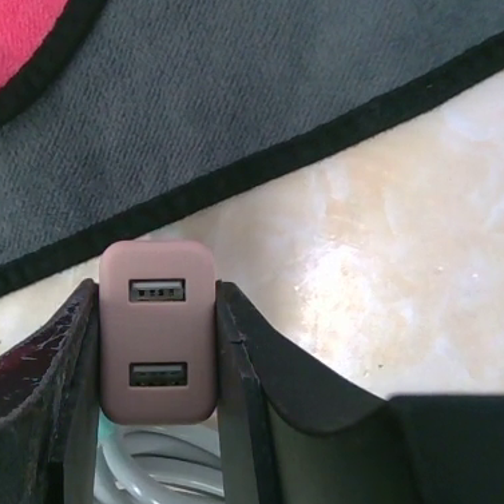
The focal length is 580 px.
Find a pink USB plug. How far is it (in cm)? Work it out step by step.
Pixel: (154, 273)
Endpoints: (156, 240), (159, 422)
Span in the image = sqrt((159 - 156)**2 + (422 - 240)**2) = 182 px
Actual span ~ 3.9 cm
Distance = focal length * actual span / span in the image = 580 * 3.9 / 182 = 12.4 cm
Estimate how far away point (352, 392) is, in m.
0.077
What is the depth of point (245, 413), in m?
0.085
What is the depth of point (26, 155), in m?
0.186
